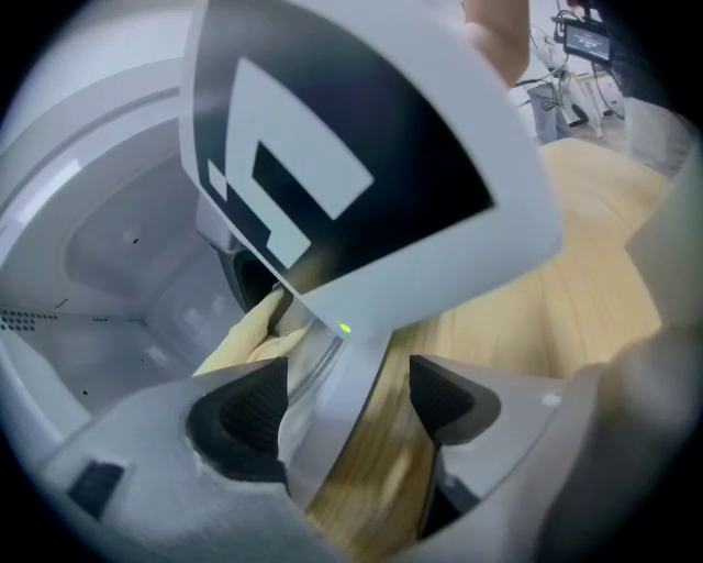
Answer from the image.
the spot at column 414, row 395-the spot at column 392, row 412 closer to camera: the spot at column 414, row 395
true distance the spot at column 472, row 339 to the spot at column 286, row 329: 0.144 m
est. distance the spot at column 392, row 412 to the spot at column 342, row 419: 0.037 m
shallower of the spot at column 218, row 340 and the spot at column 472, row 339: the spot at column 472, row 339
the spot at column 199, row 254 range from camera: 0.235 m
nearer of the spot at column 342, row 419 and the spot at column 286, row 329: the spot at column 342, row 419
